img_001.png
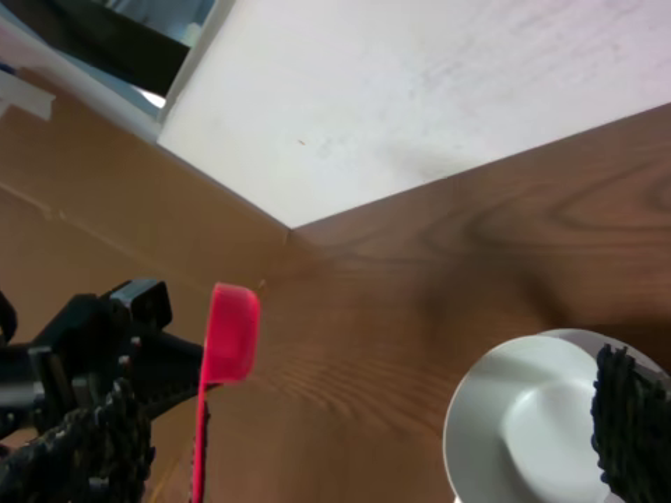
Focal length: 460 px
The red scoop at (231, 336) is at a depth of 278 millimetres.
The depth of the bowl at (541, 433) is 299 millimetres.
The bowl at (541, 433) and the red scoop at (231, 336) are 215 millimetres apart.
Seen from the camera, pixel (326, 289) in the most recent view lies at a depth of 764 millimetres.
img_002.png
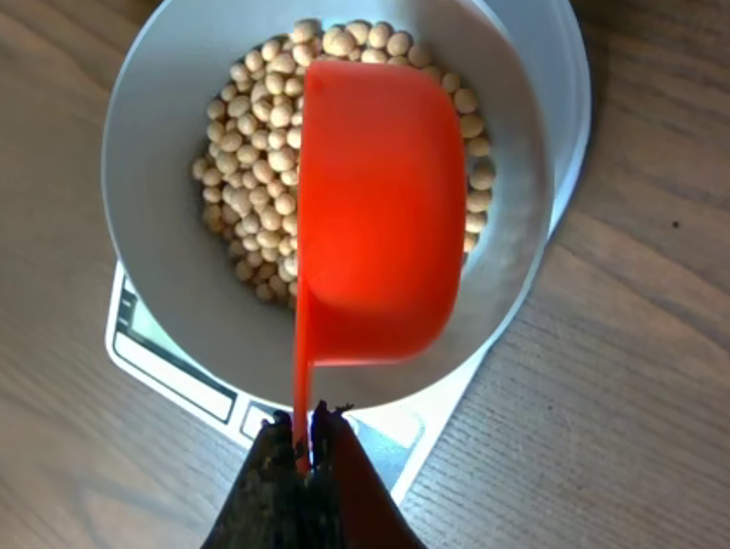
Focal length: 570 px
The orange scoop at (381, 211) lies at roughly 102 millimetres from the camera.
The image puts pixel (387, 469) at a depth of 225 millimetres.
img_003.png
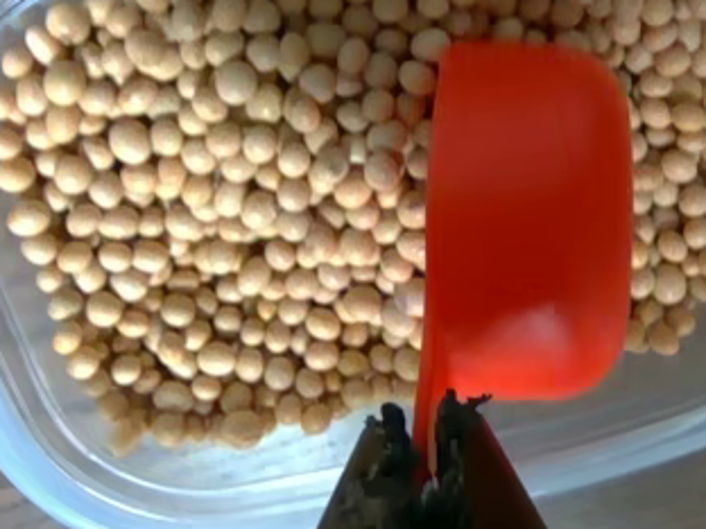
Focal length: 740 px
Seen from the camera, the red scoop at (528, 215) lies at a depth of 103 millimetres.
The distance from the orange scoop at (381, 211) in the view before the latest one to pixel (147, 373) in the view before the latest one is 193 millimetres.
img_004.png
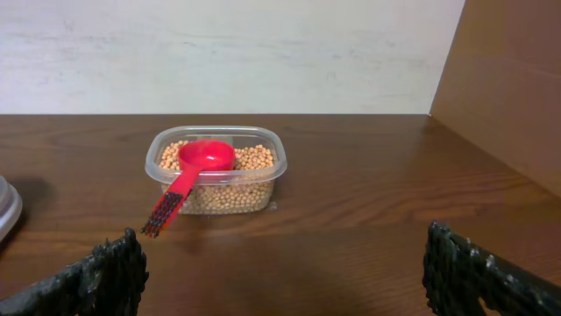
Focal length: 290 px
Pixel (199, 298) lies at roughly 253 millimetres from the camera.
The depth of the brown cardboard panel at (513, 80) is 499 millimetres.
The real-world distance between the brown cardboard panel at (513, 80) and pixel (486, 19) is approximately 138 millimetres.
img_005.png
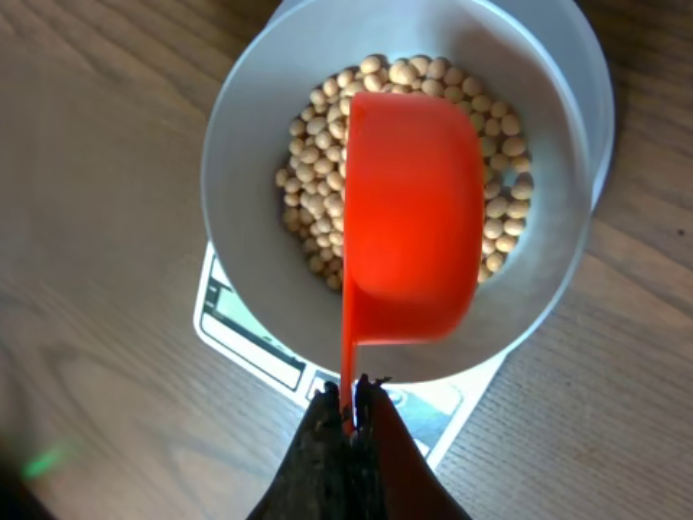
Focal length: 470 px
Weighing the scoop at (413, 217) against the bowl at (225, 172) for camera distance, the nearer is the scoop.
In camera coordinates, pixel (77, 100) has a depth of 284 millimetres.
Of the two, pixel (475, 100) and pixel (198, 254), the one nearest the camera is pixel (475, 100).
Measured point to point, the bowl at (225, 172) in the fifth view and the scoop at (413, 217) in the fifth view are 89 millimetres apart.
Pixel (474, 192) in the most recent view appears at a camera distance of 104 millimetres.
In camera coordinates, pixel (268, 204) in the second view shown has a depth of 176 millimetres.
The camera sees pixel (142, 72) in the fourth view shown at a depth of 531 millimetres.
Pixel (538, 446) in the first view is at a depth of 296 millimetres.
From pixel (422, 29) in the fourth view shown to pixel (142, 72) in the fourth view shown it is 575 millimetres.
